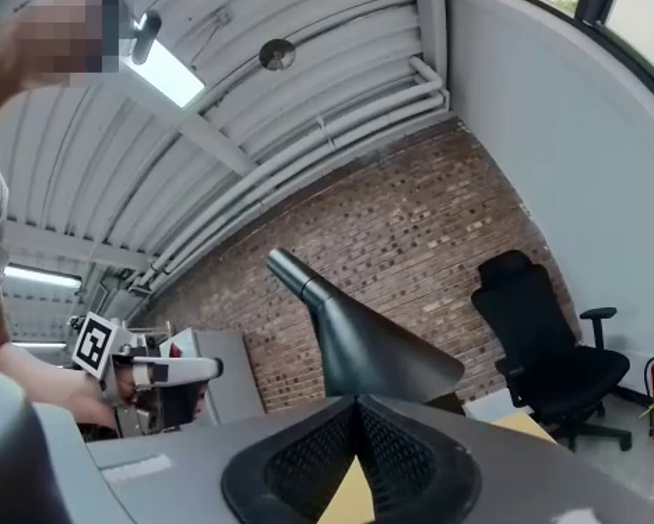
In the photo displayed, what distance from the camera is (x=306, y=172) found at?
1.879m

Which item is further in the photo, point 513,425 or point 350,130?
point 350,130

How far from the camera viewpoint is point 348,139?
1640 millimetres

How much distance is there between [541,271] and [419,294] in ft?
2.697

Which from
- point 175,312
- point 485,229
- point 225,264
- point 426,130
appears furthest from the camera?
point 175,312

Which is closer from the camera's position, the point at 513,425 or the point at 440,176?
the point at 513,425

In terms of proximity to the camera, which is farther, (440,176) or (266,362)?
(266,362)

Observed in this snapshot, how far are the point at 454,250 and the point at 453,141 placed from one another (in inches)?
40.51

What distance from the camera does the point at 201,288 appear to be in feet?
7.708

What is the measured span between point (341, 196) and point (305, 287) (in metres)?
1.686

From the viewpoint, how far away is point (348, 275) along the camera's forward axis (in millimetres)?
1642

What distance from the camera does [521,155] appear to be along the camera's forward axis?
3.444ft

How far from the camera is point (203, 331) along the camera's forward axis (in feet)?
4.968

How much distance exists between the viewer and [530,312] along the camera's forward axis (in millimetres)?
848

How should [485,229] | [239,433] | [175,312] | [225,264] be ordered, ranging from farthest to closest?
[175,312] → [225,264] → [485,229] → [239,433]

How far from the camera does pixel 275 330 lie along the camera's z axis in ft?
5.907

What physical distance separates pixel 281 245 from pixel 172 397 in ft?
6.044

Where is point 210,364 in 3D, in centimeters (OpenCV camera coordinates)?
(-13.9, 11.3, 21.4)

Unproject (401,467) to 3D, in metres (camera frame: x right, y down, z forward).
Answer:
(0.029, 0.084, 0.059)

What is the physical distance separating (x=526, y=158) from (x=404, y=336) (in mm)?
1710

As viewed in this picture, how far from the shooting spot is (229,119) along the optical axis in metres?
1.564

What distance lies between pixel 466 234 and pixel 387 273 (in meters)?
0.656

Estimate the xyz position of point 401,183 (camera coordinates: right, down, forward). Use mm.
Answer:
(600, -662, 1648)
